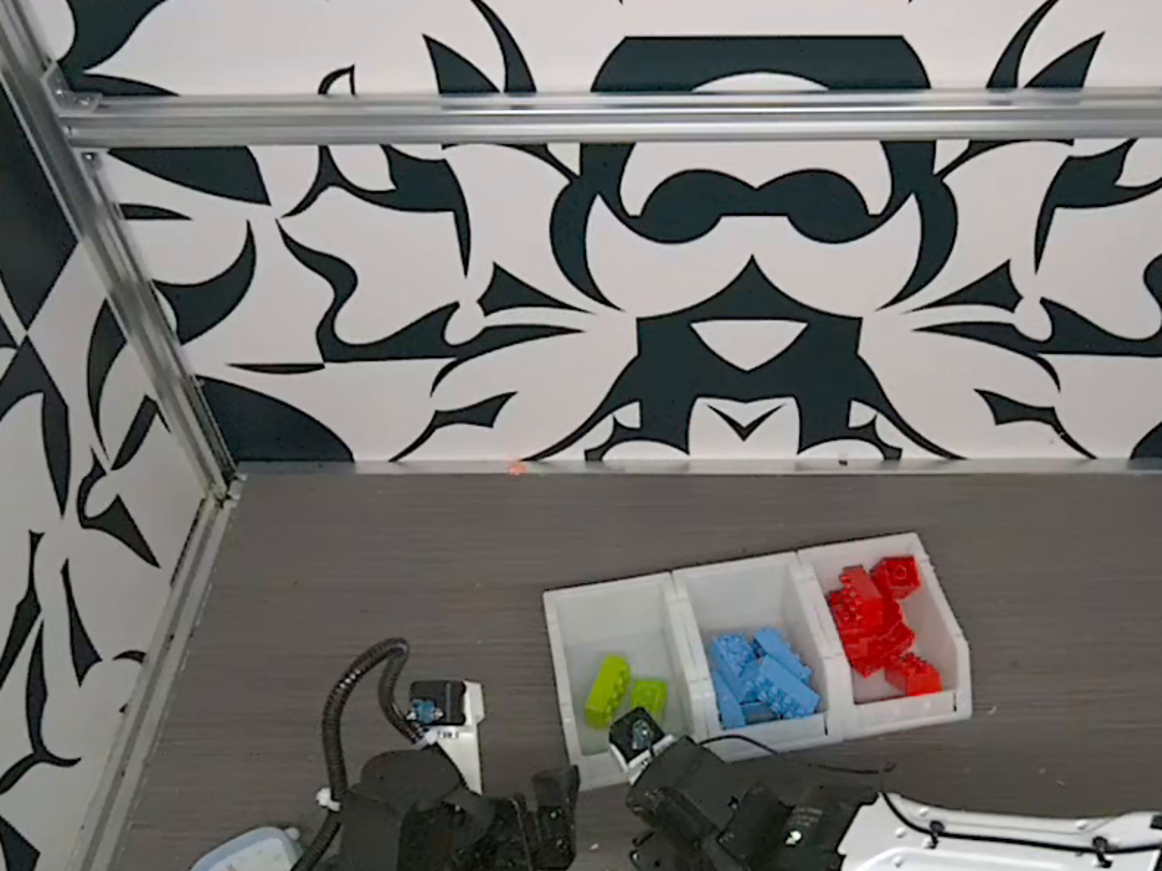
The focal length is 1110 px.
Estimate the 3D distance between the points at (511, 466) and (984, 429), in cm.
53.7
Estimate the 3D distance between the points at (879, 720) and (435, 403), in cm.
59.4
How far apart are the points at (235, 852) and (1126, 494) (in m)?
0.980
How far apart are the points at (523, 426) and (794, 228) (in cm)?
37.2
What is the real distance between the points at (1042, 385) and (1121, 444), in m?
0.144
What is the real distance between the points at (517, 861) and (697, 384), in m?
0.604
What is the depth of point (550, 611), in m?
1.022
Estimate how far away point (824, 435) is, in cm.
125.5
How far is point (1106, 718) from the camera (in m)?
1.045
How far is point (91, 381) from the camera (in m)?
1.039
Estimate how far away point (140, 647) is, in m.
1.157
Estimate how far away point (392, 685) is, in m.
0.694
